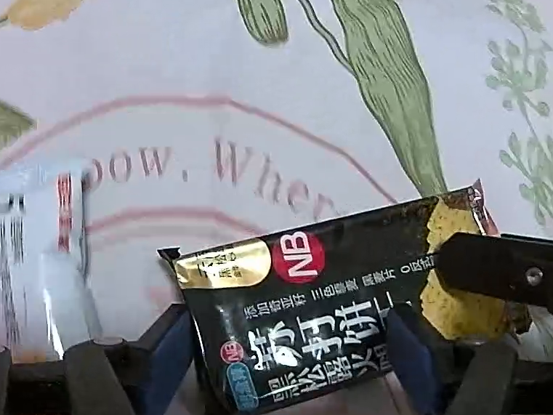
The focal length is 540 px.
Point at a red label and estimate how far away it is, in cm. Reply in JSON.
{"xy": [296, 256], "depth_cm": 16.0}
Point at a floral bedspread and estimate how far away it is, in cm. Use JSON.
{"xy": [240, 62], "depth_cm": 22.2}
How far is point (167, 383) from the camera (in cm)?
11.8
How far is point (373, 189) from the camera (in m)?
0.208
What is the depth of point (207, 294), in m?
0.152
